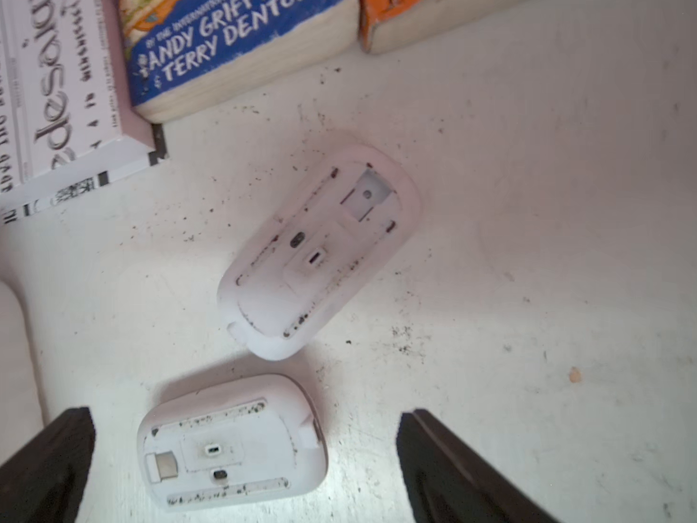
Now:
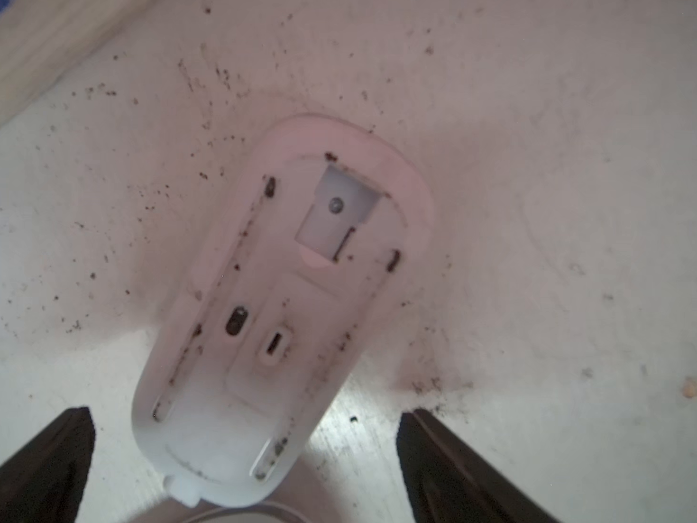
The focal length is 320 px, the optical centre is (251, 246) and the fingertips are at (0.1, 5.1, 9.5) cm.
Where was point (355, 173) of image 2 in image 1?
[380, 176]
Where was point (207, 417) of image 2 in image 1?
[266, 290]
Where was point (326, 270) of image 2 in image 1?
[353, 223]
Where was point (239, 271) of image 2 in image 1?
[306, 212]
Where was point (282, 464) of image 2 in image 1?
[301, 332]
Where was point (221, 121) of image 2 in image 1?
[313, 141]
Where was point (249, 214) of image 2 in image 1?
[320, 183]
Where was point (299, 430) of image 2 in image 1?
[316, 312]
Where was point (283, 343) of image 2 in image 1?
[319, 258]
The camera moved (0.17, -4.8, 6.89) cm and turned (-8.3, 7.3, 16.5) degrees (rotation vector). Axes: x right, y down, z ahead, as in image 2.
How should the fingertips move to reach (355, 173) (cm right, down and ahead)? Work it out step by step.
Same point in image 1: (380, 176)
Lens distortion: small
Without the rotation = (380, 176) rotated by (8.3, -7.3, -16.5) degrees = (309, 101)
Shift in y = 101 − 173 = -72 px
Pixels from centre = 101 − 246 = -145 px
Depth = (focal length × move down − pixels from centre × move ahead) / shift = (320 × (-4.8) − (-145) × 6.89) / (-72) = (-1536 − (-999.05)) / (-72) = -536.95 / (-72) = 7.5 cm
Right of the camera = (x − centre x) × depth / focal length = (355 − 251) × 7.5 / 320 = 2.4 cm
Down from the camera = (y − centre y) × depth / focal length = (173 − 246) × 7.5 / 320 = -1.7 cm
From the fingertips = (right, down, depth) − fingertips = (2.4, -1.7, 7.5) − (0.1, 5.1, 9.5) = (2.3, -6.8, -2.0) cm
Between the fingers? no
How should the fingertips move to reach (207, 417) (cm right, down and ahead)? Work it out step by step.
Same point in image 1: (266, 290)
Lens distortion: small
Without the rotation = (266, 290) rotated by (8.3, -7.3, -16.5) degrees = (231, 244)
Shift in y = 244 − 417 = -173 px
Pixels from centre = 244 − 246 = -2 px
Depth = (focal length × move down − pixels from centre × move ahead) / shift = (320 × (-4.8) − (-2) × 6.89) / (-173) = (-1536 − (-13.78)) / (-173) = -1522.22 / (-173) = 8.8 cm
Right of the camera ≈ -1.2 cm
Down from the camera ≈ 4.4 cm
From the fingertips = (right, down, depth) − fingertips = (-1.2, 4.4, 8.8) − (0.1, 5.1, 9.5) = (-1.3, -0.7, -0.7) cm
Between the fingers? yes
